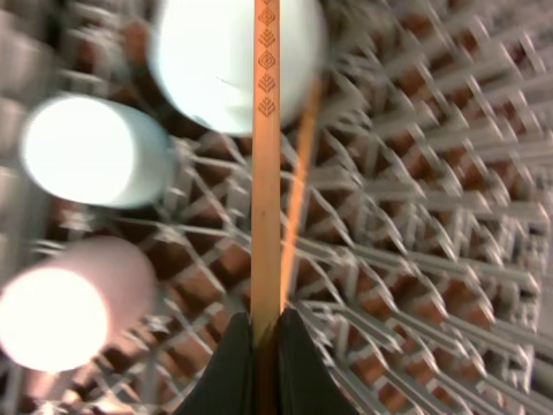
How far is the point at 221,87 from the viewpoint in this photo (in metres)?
0.220

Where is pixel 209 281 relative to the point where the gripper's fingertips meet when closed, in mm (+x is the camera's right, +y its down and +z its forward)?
(-51, 28, 218)

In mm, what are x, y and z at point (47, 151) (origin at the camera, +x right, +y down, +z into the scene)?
(-120, -29, 188)

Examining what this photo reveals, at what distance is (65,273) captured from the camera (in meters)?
0.194

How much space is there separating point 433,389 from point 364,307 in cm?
11.2

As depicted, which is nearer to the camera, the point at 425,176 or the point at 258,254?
the point at 258,254

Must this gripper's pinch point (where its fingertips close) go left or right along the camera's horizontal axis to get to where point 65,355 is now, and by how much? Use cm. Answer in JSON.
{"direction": "left", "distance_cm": 10.7}

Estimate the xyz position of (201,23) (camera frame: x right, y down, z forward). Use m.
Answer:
(-0.044, -0.107, 0.214)

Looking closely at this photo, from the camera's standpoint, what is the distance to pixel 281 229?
316mm

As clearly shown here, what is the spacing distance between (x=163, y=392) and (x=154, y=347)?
0.038 meters

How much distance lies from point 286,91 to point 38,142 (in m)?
0.142

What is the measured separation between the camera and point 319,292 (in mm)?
328

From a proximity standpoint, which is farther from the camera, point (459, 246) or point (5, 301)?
point (459, 246)

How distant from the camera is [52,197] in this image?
278 mm

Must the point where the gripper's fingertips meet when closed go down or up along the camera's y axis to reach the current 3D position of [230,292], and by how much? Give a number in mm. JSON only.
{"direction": "down", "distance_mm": 37}

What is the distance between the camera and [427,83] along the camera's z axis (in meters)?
0.348

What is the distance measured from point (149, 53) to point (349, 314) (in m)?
0.267

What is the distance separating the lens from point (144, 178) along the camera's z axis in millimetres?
222

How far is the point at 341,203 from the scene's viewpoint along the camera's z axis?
0.334 meters

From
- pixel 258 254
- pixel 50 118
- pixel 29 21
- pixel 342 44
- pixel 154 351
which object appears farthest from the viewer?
pixel 342 44

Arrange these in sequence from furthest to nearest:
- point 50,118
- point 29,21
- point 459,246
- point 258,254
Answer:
point 459,246 > point 29,21 > point 50,118 > point 258,254

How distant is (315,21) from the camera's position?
0.233 meters

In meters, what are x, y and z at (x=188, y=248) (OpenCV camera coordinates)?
(-0.071, 0.033, 0.297)

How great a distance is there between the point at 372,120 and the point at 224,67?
0.541 feet

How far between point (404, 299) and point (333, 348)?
3.19 inches

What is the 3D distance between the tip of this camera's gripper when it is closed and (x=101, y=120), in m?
0.152

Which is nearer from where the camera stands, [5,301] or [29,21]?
[5,301]
